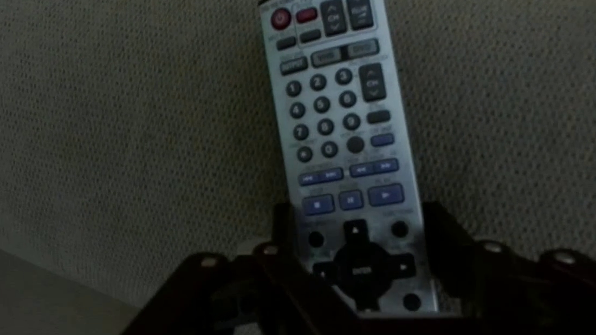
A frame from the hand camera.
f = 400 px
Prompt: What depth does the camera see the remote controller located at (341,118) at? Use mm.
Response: Roughly 159 mm.

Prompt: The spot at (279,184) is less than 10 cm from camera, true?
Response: Nope.

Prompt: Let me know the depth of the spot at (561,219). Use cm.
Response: Roughly 16.0 cm.

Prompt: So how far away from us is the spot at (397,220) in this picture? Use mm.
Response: Roughly 154 mm.

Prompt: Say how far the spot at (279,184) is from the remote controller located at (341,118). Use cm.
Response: Roughly 4.5 cm.

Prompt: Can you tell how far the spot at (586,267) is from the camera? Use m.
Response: Roughly 0.115 m.

